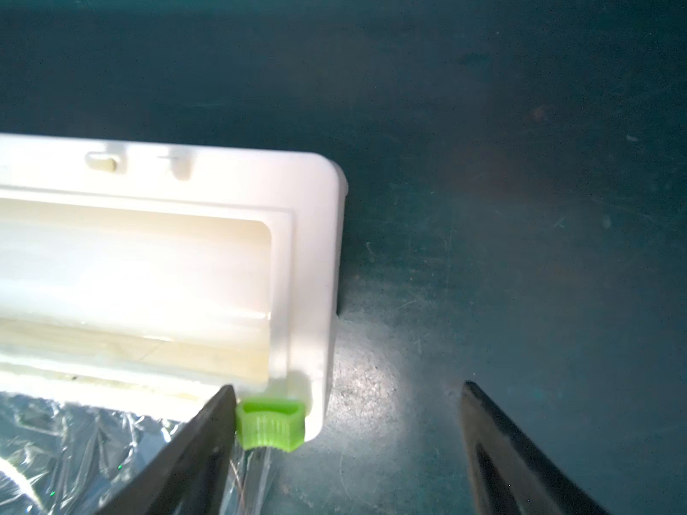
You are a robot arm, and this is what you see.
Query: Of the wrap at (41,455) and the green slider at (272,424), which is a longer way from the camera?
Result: The wrap, by depth.
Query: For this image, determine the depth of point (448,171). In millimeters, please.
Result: I'd estimate 155 millimeters.
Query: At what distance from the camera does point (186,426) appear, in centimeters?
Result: Depth: 7.9 centimeters.
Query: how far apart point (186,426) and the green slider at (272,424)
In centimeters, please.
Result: I'd say 2.8 centimeters.
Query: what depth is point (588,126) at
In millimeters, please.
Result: Looks like 146 millimeters.
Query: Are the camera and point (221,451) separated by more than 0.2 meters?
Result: no
